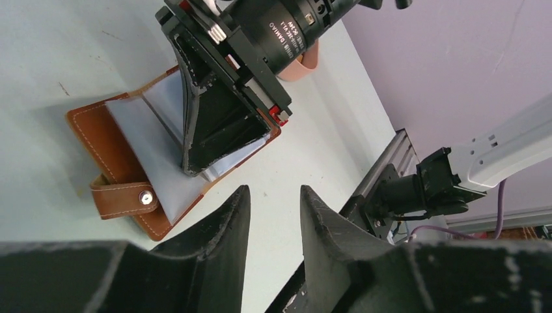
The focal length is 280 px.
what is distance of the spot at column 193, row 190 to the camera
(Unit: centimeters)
23.5

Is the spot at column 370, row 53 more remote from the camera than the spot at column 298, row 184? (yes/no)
Yes

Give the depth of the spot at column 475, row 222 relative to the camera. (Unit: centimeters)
72.9

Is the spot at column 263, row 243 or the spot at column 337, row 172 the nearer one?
spot at column 263, row 243

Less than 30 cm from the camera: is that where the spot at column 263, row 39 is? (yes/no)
Yes

